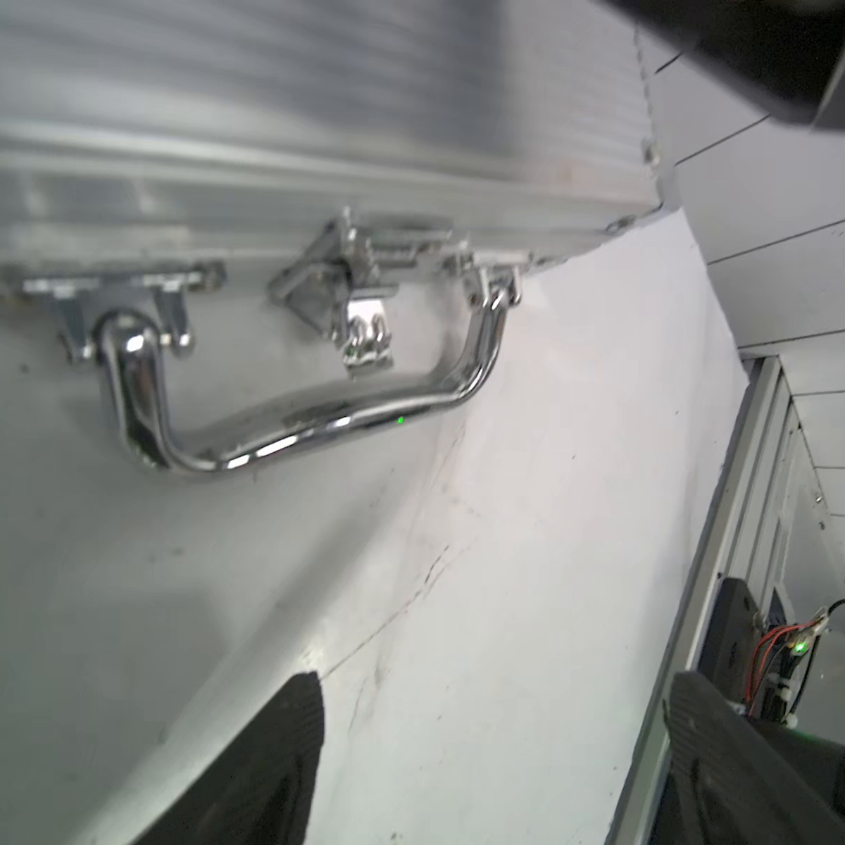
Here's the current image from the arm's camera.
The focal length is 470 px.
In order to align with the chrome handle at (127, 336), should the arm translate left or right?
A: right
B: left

B

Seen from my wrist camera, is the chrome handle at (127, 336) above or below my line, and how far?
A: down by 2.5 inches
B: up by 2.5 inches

B

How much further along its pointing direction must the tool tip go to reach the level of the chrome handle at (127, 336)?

0.7 inches

